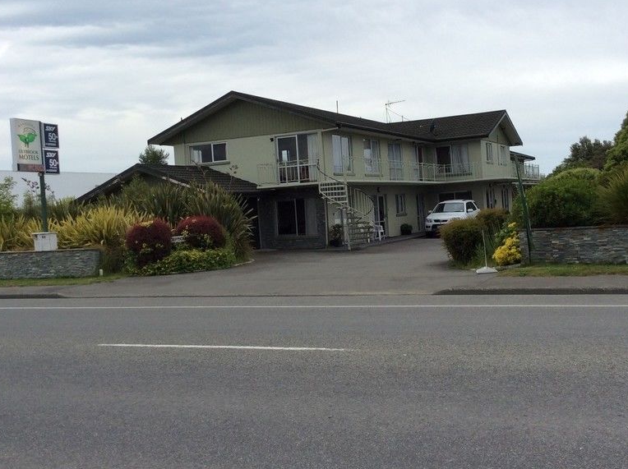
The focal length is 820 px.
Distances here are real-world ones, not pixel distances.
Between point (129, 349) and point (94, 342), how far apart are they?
0.96 metres

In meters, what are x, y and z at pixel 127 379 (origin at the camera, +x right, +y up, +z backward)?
(-2.01, -1.56, -8.97)

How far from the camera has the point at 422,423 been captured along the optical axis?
6.57 meters

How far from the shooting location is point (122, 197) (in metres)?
28.8

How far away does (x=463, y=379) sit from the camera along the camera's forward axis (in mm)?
8024

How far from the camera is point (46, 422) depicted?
24.0ft

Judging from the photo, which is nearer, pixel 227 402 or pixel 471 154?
pixel 227 402

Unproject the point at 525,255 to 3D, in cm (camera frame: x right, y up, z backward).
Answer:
(492, -48, -1900)

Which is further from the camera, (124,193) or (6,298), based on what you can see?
(124,193)

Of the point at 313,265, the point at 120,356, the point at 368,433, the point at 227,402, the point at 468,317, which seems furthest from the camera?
the point at 313,265

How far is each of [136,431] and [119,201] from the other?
22124 mm

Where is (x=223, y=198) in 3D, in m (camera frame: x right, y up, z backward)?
(-3.05, 1.22, -27.68)

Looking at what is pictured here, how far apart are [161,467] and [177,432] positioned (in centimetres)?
87

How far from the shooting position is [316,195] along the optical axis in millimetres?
34514

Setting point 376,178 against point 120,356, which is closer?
point 120,356

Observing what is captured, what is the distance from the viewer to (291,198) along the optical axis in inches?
1395

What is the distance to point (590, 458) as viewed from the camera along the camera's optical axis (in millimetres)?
5487

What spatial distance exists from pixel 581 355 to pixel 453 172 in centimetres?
3741

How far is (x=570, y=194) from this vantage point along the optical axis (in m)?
18.8

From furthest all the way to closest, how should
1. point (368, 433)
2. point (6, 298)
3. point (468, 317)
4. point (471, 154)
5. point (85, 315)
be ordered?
1. point (471, 154)
2. point (6, 298)
3. point (85, 315)
4. point (468, 317)
5. point (368, 433)

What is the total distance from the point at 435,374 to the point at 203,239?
1727 centimetres

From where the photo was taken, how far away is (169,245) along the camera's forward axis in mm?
24082

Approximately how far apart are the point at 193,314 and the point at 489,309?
521cm
